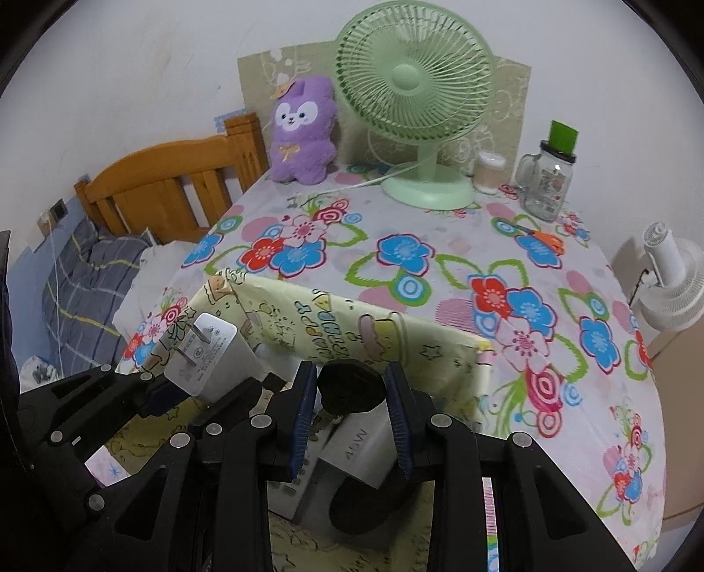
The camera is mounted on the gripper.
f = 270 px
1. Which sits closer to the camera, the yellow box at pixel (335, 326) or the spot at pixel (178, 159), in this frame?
the yellow box at pixel (335, 326)
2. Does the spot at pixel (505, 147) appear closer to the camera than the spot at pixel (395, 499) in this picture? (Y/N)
N
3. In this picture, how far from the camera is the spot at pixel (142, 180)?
0.592 m
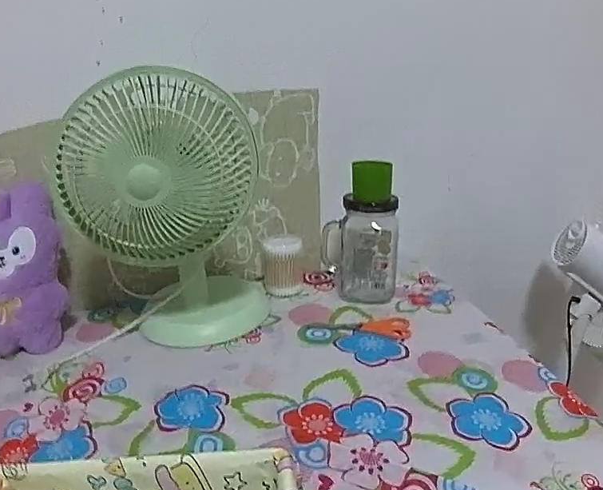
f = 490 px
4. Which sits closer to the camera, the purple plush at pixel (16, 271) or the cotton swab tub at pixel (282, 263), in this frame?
the purple plush
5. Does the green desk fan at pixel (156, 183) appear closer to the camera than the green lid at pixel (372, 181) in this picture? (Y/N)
Y
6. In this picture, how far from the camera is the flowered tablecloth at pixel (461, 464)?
0.369 m
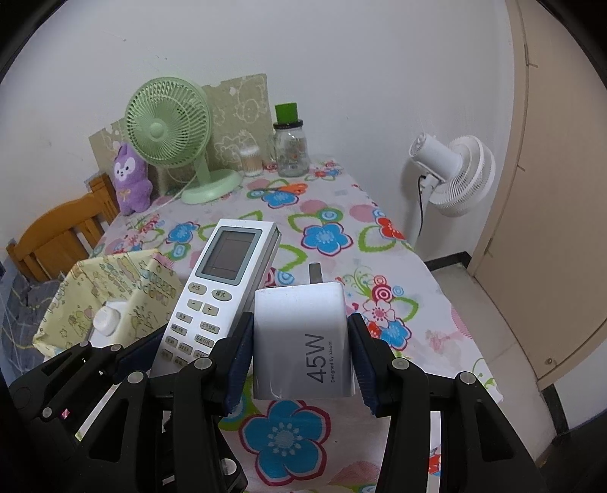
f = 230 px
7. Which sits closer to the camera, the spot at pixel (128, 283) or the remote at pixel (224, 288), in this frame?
the remote at pixel (224, 288)
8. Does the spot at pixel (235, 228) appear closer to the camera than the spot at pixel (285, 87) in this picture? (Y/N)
Y
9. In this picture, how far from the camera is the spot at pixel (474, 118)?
0.612 m
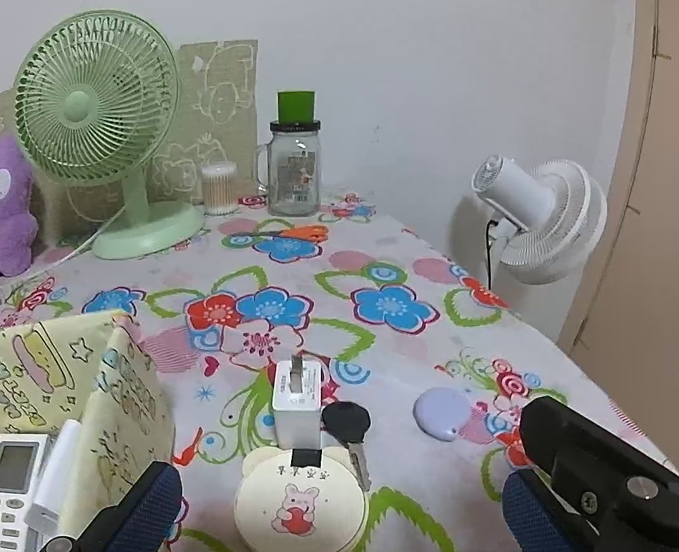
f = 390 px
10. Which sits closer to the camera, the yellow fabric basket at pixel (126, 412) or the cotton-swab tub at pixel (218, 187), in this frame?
the yellow fabric basket
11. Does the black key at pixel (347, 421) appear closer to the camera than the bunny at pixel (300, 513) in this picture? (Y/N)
N
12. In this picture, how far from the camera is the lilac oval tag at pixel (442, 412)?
0.244 m
